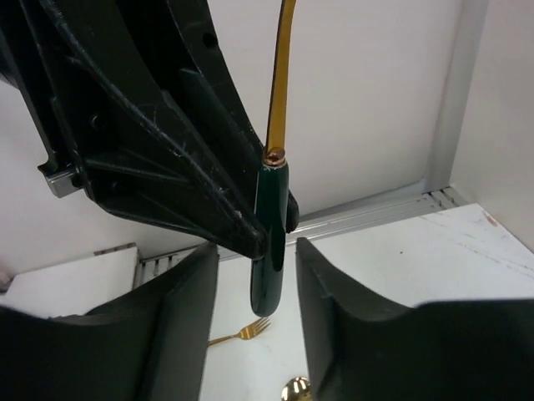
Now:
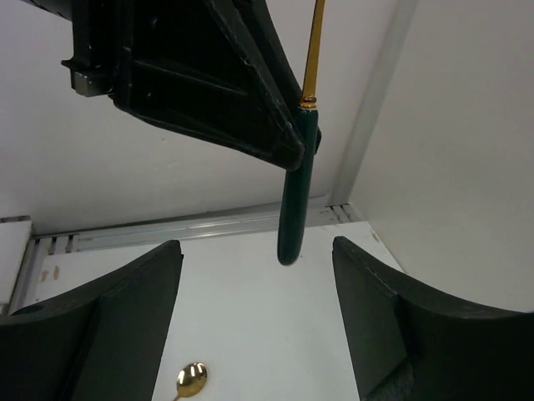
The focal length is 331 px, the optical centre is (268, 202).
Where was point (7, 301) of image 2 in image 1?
hidden
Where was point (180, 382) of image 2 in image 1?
[285, 398]
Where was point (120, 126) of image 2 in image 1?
hidden
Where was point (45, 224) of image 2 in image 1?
[148, 248]
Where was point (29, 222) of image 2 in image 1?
[135, 248]
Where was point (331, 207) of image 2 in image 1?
[429, 193]
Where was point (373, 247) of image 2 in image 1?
[489, 233]
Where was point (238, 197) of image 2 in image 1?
[322, 198]
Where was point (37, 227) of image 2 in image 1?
[143, 252]
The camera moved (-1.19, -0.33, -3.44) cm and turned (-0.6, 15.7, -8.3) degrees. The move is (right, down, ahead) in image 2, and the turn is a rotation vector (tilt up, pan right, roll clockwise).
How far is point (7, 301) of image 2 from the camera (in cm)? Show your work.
Same point in image 1: hidden, so can't triangulate
Estimated depth ≈ 52.7 cm
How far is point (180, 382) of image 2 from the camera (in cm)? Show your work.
Same point in image 1: (285, 398)
Lens distortion: small
Without the rotation = (285, 398) rotated by (0.6, -15.7, 8.3) degrees = (164, 394)
Disparity in x = 164 - 180 = -16 px
Pixels from centre = 164 - 268 = -104 px
Depth = (focal length × move right - pixels from centre × move ahead) / disparity = (331 × (-1.19) - (-104) × (-3.44)) / (-16) = (-393.89 - 357.76) / (-16) = -751.65 / (-16) = 47.0 cm
